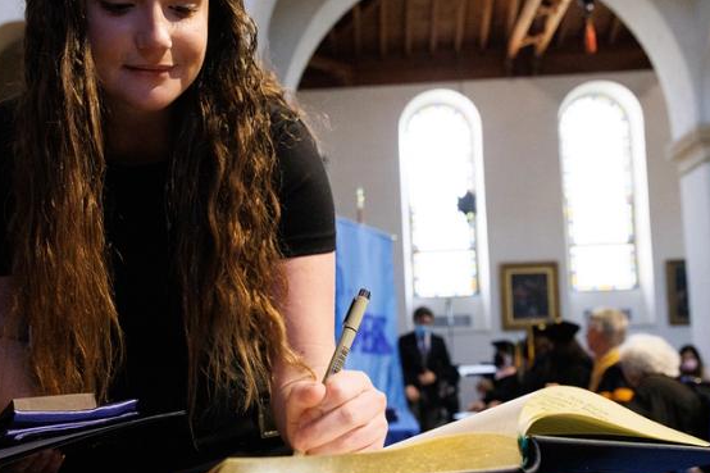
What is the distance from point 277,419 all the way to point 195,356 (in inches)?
5.3

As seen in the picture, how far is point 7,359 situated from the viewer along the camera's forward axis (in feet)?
3.69

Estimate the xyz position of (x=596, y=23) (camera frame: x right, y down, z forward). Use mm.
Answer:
(3936, -3455, 14796)

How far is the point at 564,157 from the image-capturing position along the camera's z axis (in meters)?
15.7

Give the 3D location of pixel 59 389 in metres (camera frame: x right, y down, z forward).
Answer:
(-0.38, 0.20, 1.09)

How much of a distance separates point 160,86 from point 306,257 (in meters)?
0.30

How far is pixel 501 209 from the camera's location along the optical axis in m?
15.1

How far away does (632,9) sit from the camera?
1083 centimetres

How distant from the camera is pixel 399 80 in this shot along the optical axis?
599 inches

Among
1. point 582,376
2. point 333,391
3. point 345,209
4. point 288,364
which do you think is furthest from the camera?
point 345,209

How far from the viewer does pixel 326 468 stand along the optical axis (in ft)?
1.70

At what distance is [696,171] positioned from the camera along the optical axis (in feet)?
34.6

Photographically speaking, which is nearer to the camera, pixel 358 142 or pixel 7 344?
pixel 7 344

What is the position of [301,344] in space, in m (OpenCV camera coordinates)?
(-0.07, 0.14, 1.14)

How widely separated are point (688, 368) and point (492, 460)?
9720 mm

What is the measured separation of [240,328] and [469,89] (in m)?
14.7

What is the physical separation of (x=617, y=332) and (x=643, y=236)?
405 inches

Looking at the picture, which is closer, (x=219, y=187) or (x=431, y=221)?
(x=219, y=187)

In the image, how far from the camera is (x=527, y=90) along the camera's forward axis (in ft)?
50.6

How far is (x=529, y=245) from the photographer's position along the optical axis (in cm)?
1499

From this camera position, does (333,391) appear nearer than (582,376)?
Yes

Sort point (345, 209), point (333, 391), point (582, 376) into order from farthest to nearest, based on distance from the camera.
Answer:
1. point (345, 209)
2. point (582, 376)
3. point (333, 391)

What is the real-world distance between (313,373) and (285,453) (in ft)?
0.47
